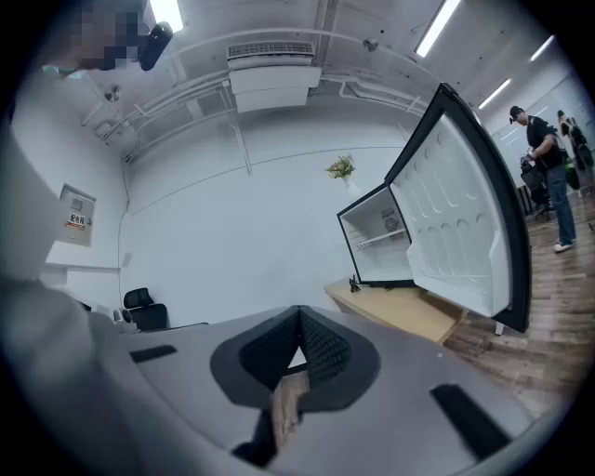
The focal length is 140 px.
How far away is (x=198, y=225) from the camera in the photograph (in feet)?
3.951

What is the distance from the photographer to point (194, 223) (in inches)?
47.34

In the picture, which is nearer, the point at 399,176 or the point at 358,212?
the point at 399,176

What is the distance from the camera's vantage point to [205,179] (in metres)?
1.277

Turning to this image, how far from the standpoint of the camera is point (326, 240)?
131.7 centimetres

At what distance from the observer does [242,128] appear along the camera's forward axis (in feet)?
4.673

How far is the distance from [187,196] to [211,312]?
4.010 ft

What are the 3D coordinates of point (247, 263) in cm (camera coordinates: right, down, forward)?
(-48.0, 22.2, 120.9)

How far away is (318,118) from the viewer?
5.189 feet

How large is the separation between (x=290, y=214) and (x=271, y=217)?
188mm

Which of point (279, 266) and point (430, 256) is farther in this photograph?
point (279, 266)

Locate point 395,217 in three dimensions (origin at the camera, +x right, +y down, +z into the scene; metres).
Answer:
(0.544, -0.127, 0.710)

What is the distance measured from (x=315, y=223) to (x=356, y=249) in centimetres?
58.6

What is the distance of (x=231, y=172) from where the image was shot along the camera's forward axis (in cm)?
132.2

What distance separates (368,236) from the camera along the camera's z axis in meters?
0.886

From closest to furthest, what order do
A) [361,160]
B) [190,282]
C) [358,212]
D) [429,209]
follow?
[429,209] → [358,212] → [190,282] → [361,160]

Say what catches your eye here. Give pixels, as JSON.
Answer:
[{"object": "shelf", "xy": [383, 239]}]

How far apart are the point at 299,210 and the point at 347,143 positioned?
1.156 metres
